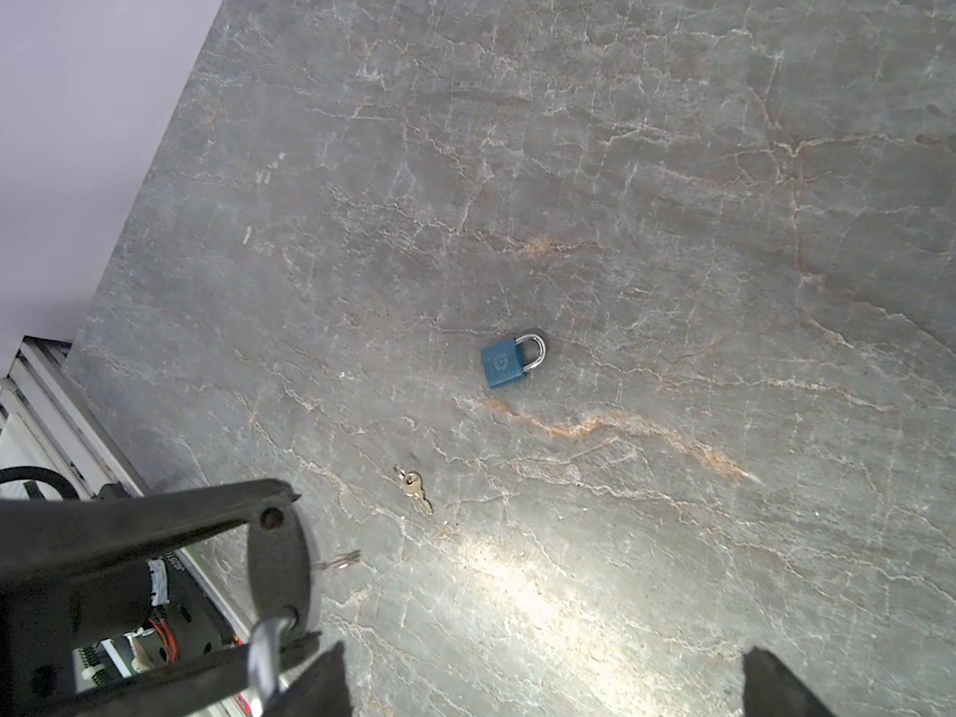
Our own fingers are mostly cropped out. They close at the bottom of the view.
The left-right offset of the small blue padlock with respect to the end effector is 0.022 m to the left.
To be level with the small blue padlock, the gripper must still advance 0.223 m.
